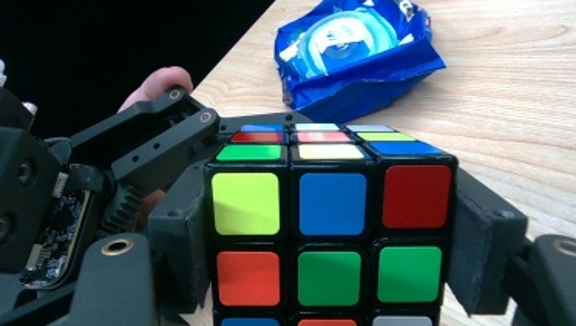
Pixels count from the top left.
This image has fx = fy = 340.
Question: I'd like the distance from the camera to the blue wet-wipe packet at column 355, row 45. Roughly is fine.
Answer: 0.29 meters.

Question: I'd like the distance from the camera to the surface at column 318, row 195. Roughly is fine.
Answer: 0.07 meters.

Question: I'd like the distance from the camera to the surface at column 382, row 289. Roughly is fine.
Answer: 0.08 meters.

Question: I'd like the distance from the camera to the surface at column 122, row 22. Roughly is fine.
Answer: 0.76 meters.

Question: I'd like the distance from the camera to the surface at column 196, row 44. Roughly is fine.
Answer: 0.89 meters.

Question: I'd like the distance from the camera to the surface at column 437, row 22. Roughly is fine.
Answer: 0.30 meters.

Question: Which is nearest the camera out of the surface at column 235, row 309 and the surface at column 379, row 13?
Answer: The surface at column 235, row 309.

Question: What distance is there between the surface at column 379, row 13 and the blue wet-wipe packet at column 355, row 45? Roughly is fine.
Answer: 0.06 meters.

